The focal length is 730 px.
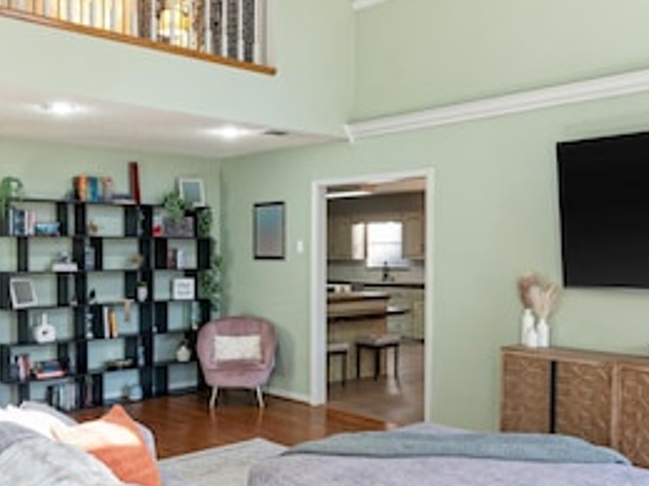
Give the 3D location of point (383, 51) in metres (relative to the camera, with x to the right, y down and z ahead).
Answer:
(0.45, -1.56, 6.01)

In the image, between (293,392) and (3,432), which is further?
(293,392)

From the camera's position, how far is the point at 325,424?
18.7 feet

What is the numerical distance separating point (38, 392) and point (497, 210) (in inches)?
160

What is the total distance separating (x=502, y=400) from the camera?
4808mm

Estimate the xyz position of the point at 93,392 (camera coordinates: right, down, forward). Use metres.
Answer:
(-2.08, 1.34, 6.31)

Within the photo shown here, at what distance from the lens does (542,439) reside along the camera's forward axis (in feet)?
10.9

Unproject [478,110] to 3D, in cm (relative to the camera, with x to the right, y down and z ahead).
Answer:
(107, -94, 529)

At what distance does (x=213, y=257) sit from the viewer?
715 cm

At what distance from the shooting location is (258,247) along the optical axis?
22.8 ft

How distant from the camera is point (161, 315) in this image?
689 cm

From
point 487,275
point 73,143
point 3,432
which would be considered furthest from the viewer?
point 73,143

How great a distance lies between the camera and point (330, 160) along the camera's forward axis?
20.9 ft

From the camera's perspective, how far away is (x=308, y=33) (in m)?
5.91

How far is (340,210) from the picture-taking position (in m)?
12.0

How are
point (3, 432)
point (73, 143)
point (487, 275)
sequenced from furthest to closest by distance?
point (73, 143), point (487, 275), point (3, 432)

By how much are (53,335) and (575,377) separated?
4.12 metres

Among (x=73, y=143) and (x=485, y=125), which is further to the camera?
(x=73, y=143)

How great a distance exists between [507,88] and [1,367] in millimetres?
4518

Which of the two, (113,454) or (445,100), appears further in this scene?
(445,100)

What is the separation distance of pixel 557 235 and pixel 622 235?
1.55 feet

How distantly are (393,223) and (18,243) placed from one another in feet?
21.9

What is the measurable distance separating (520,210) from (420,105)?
3.95ft
